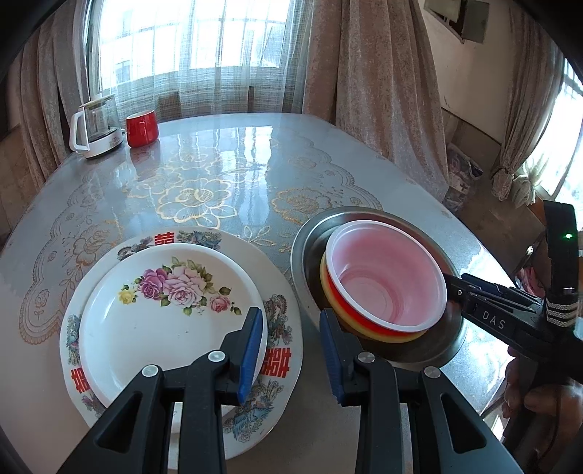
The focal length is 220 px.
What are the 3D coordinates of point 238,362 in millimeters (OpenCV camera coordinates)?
(-18, 39, 74)

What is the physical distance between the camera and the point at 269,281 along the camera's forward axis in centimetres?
17.3

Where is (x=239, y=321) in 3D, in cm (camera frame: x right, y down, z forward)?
(-3.8, 5.1, 16.4)

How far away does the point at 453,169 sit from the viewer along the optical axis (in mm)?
1495

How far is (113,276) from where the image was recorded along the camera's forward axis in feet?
0.499

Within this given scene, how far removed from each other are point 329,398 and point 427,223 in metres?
0.332

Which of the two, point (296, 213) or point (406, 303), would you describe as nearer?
point (406, 303)

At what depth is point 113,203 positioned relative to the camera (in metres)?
0.275

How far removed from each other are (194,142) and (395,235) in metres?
0.491

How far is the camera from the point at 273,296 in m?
0.165

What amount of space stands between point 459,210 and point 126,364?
2352 mm

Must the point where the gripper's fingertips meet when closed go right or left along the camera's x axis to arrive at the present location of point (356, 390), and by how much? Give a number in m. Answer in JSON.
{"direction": "right", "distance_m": 0.023}

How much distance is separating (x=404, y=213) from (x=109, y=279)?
41.7 cm

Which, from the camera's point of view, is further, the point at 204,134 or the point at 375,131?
the point at 375,131

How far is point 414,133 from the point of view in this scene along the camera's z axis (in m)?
0.951

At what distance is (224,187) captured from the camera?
32.6 cm

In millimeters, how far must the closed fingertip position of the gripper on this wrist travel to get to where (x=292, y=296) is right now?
32

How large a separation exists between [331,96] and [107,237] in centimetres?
102.1

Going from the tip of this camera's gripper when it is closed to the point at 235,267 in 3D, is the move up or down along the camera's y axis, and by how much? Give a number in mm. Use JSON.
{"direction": "up", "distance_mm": 25}

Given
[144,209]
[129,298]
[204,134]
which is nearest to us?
[129,298]

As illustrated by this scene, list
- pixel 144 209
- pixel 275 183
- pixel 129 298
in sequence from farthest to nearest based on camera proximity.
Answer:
pixel 275 183
pixel 144 209
pixel 129 298

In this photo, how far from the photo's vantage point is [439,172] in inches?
44.95

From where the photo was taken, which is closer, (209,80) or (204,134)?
(204,134)

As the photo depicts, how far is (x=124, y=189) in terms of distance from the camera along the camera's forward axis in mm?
304

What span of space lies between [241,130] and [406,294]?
0.572 metres

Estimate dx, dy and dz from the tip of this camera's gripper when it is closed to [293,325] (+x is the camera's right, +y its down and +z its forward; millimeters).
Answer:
(3, 13, 17)

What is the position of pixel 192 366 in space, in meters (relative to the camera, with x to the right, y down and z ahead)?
(-0.035, 0.040, 0.068)
